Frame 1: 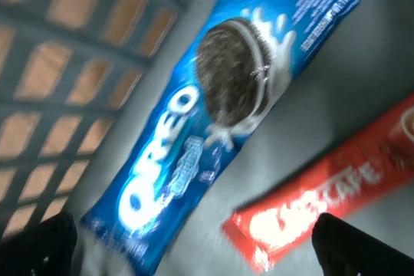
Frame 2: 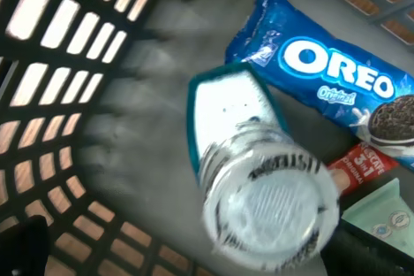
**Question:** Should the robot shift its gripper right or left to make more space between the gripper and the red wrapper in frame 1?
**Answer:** left

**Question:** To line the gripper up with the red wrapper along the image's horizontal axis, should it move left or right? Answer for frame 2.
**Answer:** right

